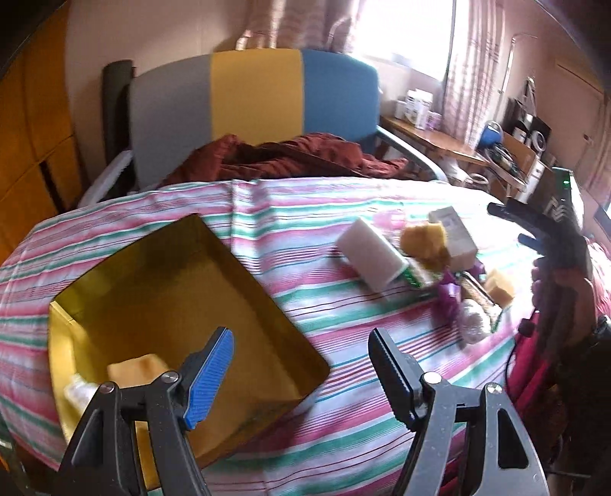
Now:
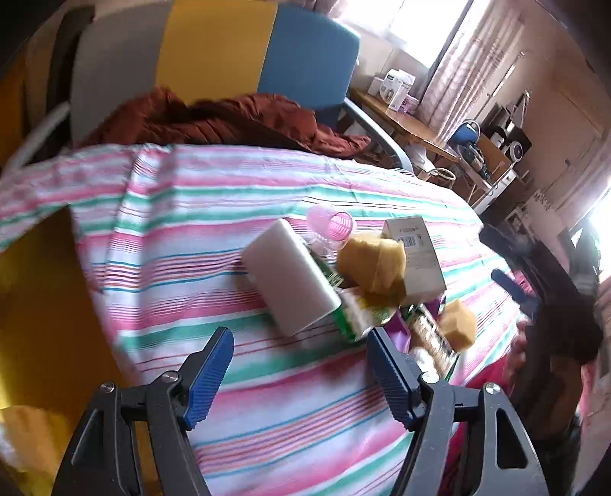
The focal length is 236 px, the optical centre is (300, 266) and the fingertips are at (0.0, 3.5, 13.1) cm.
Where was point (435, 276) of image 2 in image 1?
[468, 242]
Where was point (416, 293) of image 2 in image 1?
[457, 256]
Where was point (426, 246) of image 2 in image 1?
[459, 224]
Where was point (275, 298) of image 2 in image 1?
[364, 268]
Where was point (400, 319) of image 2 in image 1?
[450, 274]
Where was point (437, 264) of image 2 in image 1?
[468, 235]
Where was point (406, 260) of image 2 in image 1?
[446, 235]
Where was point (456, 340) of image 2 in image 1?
[498, 296]
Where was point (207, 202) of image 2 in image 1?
[299, 215]
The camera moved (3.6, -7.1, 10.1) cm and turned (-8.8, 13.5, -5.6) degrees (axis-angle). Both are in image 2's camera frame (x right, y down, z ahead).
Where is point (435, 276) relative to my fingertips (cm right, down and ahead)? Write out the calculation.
Match in image 1: (468, 242)
Lens distortion: significant, but it mostly cancels in the depth
Without the rotation = (468, 242) rotated by (8.8, -13.5, 5.6) degrees = (401, 222)
Disparity in y = 222 - 276 = -54 px
Pixels from centre = 222 - 266 = -44 px
Depth = (focal length × move down - pixels from centre × move ahead) / disparity = (236 × (-7.1) - (-44) × 10.1) / (-54) = (-1675.6 - (-444.4)) / (-54) = -1231.2 / (-54) = 22.8 cm
Right of the camera ≈ 14.9 cm
Down from the camera ≈ 1.0 cm
From the fingertips = (right, down, depth) - fingertips = (14.9, 1.0, 22.8) - (0.0, 3.5, 13.1) = (14.9, -2.5, 9.7) cm
Is that point where the fingertips would close? no
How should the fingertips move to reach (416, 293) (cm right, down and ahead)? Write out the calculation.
Match in image 1: (457, 256)
Lens distortion: significant, but it mostly cancels in the depth
Without the rotation = (457, 256) rotated by (8.8, -13.5, 5.6) degrees = (390, 234)
Disparity in y = 234 - 293 = -59 px
Pixels from centre = 234 - 266 = -32 px
Depth = (focal length × move down - pixels from centre × move ahead) / disparity = (236 × (-7.1) - (-32) × 10.1) / (-59) = (-1675.6 - (-323.2)) / (-59) = -1352.4 / (-59) = 22.9 cm
Right of the camera ≈ 12.4 cm
Down from the camera ≈ 2.9 cm
From the fingertips = (right, down, depth) - fingertips = (12.4, 2.9, 22.9) - (0.0, 3.5, 13.1) = (12.4, -0.6, 9.8) cm
Is that point where the fingertips would close? no
